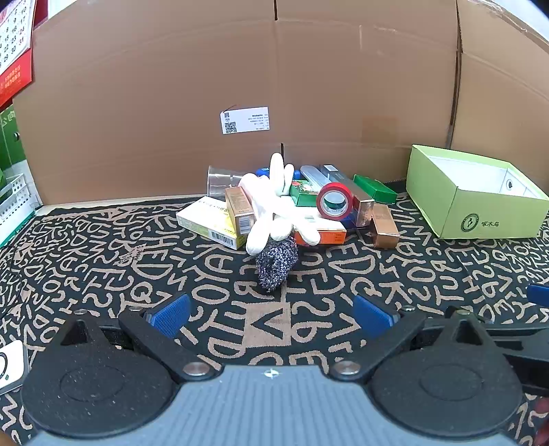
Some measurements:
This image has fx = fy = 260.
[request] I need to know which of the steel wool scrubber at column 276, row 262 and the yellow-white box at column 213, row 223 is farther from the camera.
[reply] the yellow-white box
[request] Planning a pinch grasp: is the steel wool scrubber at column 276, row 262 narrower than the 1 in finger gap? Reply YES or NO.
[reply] NO
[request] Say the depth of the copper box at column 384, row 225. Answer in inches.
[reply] 12.8 in
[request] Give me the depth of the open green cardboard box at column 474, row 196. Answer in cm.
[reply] 26.8 cm
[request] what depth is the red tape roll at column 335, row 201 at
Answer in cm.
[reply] 32.5 cm
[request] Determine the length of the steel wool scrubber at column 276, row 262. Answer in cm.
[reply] 6.5 cm
